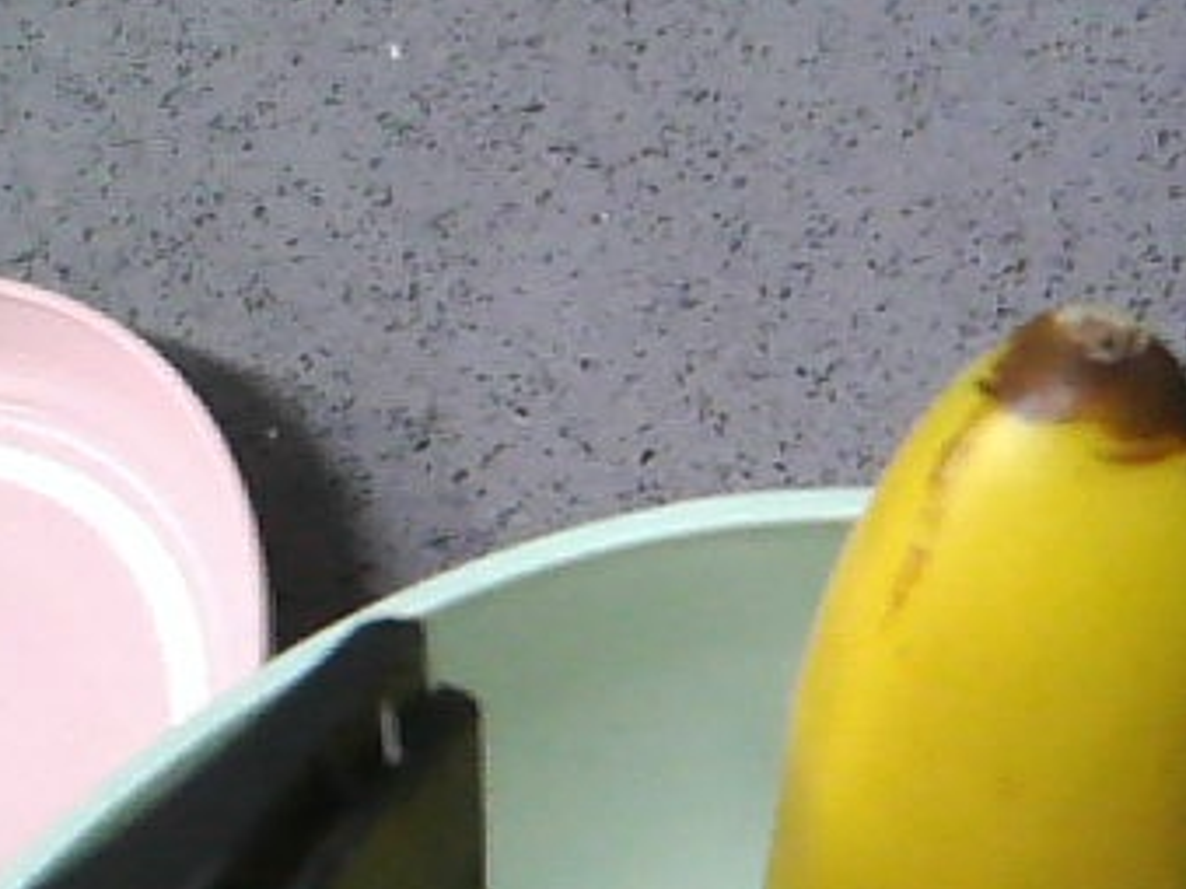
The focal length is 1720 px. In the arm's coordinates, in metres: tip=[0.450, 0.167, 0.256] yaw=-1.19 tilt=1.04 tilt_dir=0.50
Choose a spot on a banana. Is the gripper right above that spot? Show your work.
Banana: pixel (1023, 698)
Where the gripper would land: (935, 815)
Error right in the image: about 0.008 m
Error up in the image: about 0.006 m
Image right, in the arm's axes = (cos(yaw), sin(yaw)) = (cos(-1.19), sin(-1.19)) = (0.372, -0.928)
Image up, in the arm's axes = (-sin(yaw), cos(yaw)) = (0.928, 0.372)
Move = error right * image right + error up * image up = 0.008 * (0.372, -0.928) + 0.006 * (0.928, 0.372) = (0.009, -0.005) m
Goal = tip + move = (0.450, 0.167) + (0.009, -0.005) = (0.459, 0.162) m
Length of the move = sqrt(0.009^2 + (-0.005)^2) = 0.010 m
Lined up (within 0.02 m)? 0.010 < 0.02, so yes
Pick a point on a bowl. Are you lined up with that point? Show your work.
Bowl: pixel (627, 649)
Where the gripper would land: (935, 815)
Error right in the image: about -0.037 m
Error up in the image: about 0.033 m
Image right, in the arm's axes = (cos(yaw), sin(yaw)) = (cos(-1.19), sin(-1.19)) = (0.372, -0.928)
Image up, in the arm's axes = (-sin(yaw), cos(yaw)) = (0.928, 0.372)
Move = error right * image right + error up * image up = -0.037 * (0.372, -0.928) + 0.033 * (0.928, 0.372) = (0.017, 0.047) m
Goal = tip + move = (0.450, 0.167) + (0.017, 0.047) = (0.467, 0.214) m
Length of the move = sqrt(0.017^2 + 0.047^2) = 0.050 m
Lined up (within 0.02 m)? 0.050 >= 0.02, so no
